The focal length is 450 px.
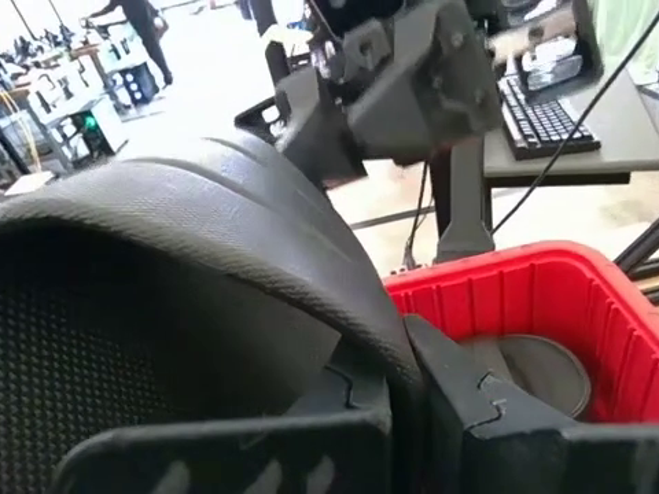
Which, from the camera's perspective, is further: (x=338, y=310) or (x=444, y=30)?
(x=444, y=30)

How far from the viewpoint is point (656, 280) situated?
61.1 centimetres

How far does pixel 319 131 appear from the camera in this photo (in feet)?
0.73

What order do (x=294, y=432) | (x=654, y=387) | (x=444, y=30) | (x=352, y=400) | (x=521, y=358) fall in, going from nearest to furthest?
(x=294, y=432) → (x=352, y=400) → (x=444, y=30) → (x=654, y=387) → (x=521, y=358)

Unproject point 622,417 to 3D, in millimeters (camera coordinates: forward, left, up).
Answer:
(350, -244, -142)

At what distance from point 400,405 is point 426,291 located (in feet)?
1.21

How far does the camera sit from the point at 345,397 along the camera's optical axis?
64 millimetres

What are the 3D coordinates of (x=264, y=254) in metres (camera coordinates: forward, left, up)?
(0.076, 0.011, -0.001)

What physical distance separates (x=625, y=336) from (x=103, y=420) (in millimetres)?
371

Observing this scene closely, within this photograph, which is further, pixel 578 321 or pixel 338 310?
pixel 578 321

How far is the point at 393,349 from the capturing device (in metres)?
0.07

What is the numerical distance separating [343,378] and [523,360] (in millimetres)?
415

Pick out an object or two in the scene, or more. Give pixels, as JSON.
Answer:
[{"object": "slide", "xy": [120, 287]}]

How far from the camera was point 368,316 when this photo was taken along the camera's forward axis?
3.03 inches

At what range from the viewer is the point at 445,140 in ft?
0.72

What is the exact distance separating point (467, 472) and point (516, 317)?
1.403 feet

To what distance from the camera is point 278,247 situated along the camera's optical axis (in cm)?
8.0

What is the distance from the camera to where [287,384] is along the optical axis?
14.7cm
